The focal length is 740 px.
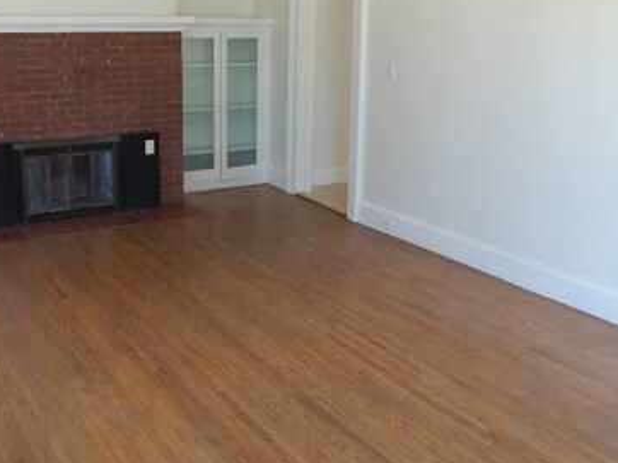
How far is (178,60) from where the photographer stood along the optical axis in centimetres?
579

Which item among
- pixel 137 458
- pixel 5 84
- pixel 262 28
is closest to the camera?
pixel 137 458

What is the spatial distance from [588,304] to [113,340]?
253 cm

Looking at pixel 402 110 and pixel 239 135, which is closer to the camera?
pixel 402 110

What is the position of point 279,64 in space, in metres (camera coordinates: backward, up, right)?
(-6.34, 1.46, -0.26)

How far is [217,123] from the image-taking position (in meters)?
6.43

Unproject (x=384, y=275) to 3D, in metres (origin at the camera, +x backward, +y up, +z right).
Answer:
(-4.63, -0.27, 0.47)

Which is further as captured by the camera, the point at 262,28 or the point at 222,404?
the point at 262,28

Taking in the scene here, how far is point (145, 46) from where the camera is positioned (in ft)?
18.4

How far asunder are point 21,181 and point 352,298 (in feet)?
8.68

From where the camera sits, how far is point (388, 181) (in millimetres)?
5363

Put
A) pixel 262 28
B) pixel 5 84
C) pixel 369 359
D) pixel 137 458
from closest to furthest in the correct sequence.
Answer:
pixel 137 458 → pixel 369 359 → pixel 5 84 → pixel 262 28

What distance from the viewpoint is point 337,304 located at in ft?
13.6

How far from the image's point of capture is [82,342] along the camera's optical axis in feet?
11.8

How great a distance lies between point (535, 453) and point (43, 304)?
2594mm

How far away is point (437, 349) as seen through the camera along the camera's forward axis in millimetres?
3679

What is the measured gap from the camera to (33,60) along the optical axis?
5.16 meters

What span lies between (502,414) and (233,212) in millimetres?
3204

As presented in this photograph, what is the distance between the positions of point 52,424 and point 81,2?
3.47m

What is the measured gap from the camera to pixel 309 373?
3392 mm

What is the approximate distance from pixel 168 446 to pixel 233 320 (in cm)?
115

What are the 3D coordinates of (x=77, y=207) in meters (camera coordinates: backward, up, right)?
(-5.60, 0.18, -1.78)

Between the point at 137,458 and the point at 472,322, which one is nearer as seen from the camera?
the point at 137,458
